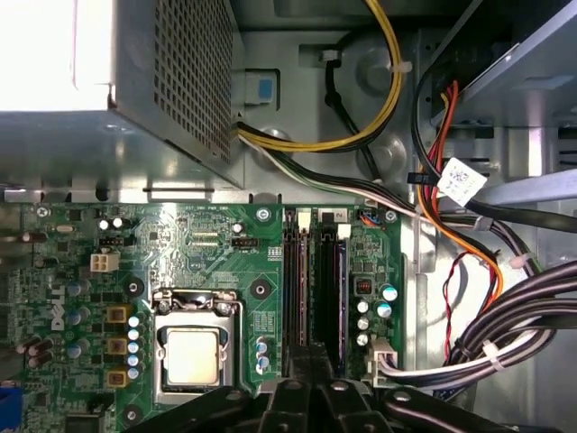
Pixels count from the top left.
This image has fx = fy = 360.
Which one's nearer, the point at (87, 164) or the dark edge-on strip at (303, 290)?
The point at (87, 164)
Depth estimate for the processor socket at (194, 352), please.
7.9 inches
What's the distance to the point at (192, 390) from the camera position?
7.9 inches
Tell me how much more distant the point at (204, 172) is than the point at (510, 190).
1.1 inches
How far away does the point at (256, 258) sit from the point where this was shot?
8.1 inches
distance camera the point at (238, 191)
8.5 inches
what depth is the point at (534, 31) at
4.6 inches
